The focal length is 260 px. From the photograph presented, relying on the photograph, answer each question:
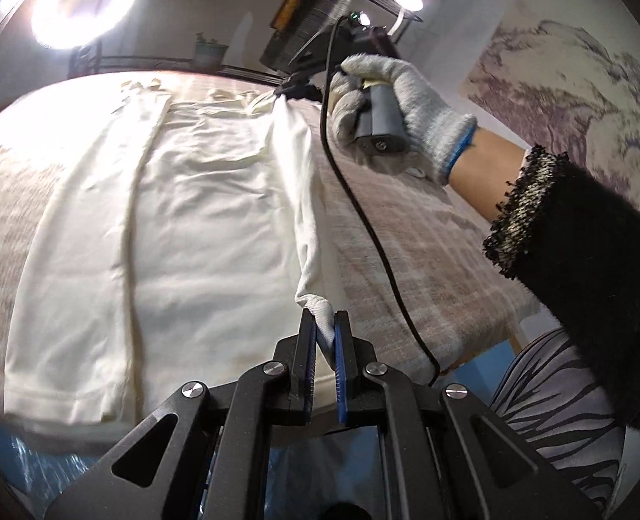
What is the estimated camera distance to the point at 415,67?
125.8 cm

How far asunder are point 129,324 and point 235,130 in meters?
0.274

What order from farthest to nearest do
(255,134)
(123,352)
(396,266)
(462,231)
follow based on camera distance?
(462,231), (255,134), (396,266), (123,352)

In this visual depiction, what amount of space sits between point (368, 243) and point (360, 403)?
0.622ft

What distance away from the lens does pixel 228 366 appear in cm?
12.2

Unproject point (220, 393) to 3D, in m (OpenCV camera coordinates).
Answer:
(-0.033, 0.044, 0.074)

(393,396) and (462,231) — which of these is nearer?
(393,396)

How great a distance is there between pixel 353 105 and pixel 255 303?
14.8 centimetres

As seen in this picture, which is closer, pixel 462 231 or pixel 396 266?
pixel 396 266

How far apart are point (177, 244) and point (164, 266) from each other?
2.0 cm

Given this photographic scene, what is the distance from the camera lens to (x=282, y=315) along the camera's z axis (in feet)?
0.517

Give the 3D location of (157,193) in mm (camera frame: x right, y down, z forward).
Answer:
(-132, -53, 176)

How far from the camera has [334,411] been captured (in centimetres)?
12.7

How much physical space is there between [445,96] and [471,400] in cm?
155.2

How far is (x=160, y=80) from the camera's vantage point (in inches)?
13.03

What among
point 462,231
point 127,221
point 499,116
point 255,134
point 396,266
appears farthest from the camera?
point 499,116

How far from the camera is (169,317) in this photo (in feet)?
0.409

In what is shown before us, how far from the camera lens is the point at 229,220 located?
0.628ft

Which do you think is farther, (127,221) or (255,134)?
(255,134)

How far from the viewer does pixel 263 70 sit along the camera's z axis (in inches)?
46.87

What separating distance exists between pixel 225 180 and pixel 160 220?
0.077m

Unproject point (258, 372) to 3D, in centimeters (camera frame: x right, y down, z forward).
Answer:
(-2.1, 3.8, 8.0)

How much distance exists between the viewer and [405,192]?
382 millimetres
